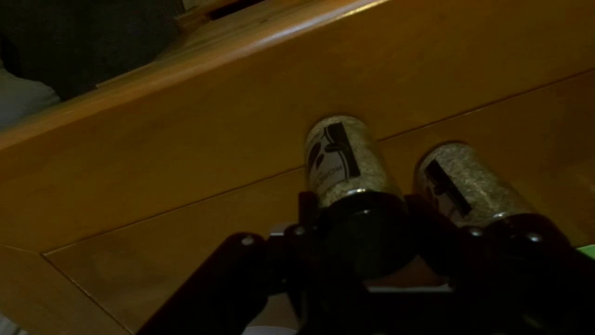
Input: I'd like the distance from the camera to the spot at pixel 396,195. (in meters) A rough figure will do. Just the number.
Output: 0.15
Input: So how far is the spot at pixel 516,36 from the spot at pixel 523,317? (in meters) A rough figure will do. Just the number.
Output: 0.18
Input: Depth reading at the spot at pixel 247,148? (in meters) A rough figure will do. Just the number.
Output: 0.22
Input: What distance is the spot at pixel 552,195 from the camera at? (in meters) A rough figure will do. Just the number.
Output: 0.26
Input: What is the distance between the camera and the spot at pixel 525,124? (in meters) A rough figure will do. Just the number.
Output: 0.22
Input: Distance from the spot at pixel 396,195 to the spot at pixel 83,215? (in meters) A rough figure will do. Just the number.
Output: 0.21
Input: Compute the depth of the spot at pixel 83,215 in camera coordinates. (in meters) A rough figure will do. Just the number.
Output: 0.24
